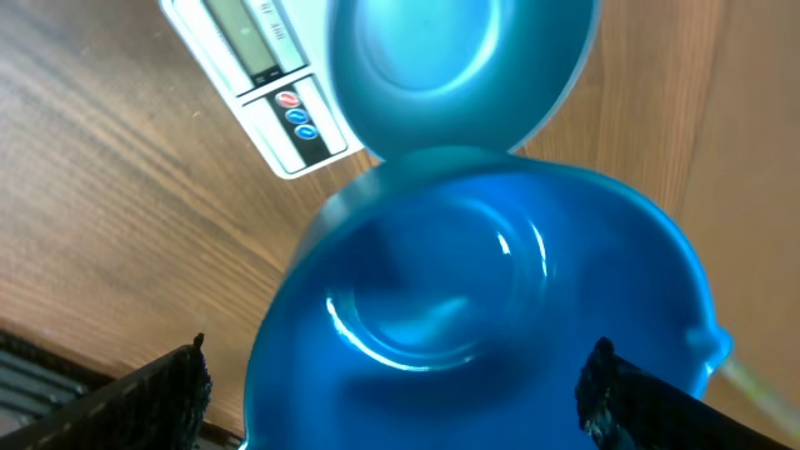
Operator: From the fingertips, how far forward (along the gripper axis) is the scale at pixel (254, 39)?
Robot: 211 millimetres along the approach axis.
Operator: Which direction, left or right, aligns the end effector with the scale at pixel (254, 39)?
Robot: Looks like left.
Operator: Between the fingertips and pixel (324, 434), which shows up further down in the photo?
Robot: Pixel (324, 434) is further down in the photo.
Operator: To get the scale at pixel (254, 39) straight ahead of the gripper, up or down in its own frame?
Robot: Move the gripper up.
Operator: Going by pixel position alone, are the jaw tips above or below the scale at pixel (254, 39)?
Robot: The jaw tips appear below the scale at pixel (254, 39) in the image.
